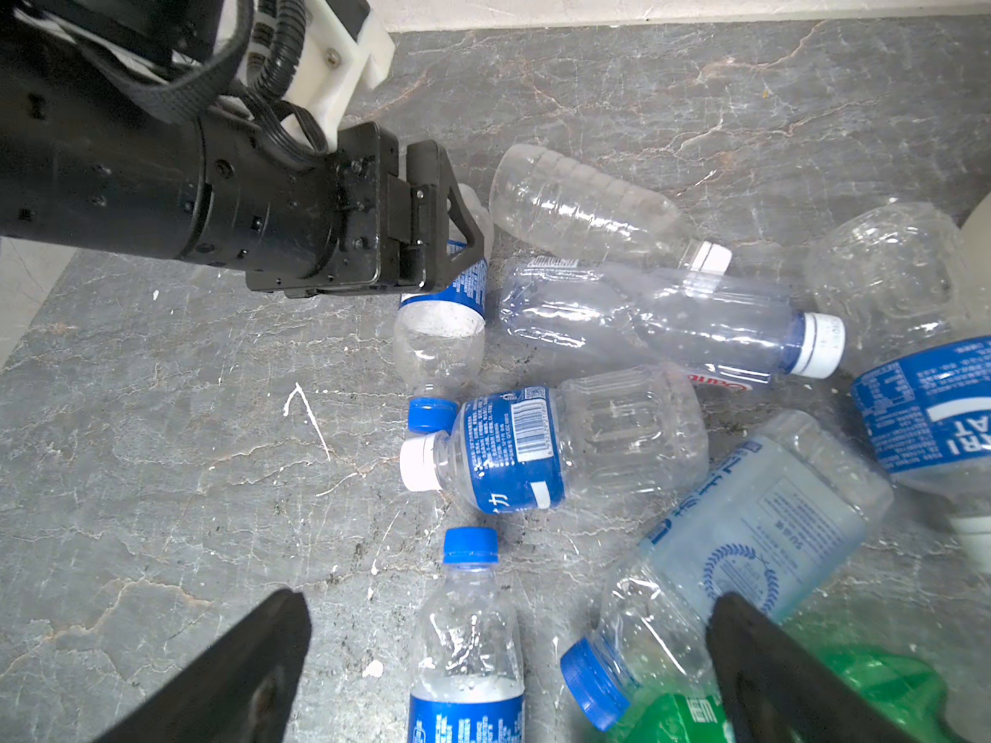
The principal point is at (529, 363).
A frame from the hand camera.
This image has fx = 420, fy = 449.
Query: In cm, how far is the blue label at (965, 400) from the fingertips along x, y and z, given camera axes x right, y down, z forward? Positive values mean it lies in that axis's positive direction from the fingertips.
Result: [19.2, -3.9, 8.0]
Query: Measured from the gripper fingertips, where does the blue-capped bottle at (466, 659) sit? Use cm and the camera axes x right, y down, z forward, and give x, y, z.
Result: [-1.8, 7.4, 9.9]
